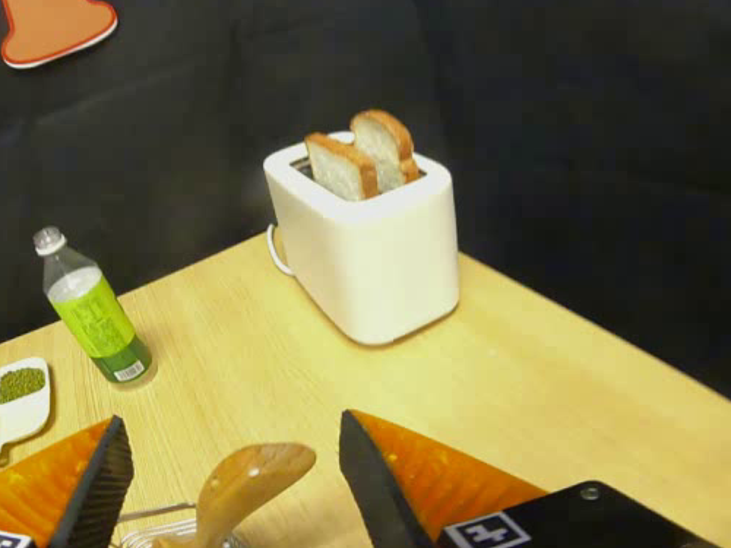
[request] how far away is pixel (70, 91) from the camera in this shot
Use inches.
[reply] About 18.1 in
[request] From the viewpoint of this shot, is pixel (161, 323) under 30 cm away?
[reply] Nope
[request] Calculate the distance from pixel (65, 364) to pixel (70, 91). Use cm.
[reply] About 40.6 cm
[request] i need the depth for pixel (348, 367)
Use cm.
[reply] About 43.1 cm
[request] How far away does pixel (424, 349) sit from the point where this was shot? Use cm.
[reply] About 43.1 cm
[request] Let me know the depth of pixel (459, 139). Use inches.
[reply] About 30.3 in
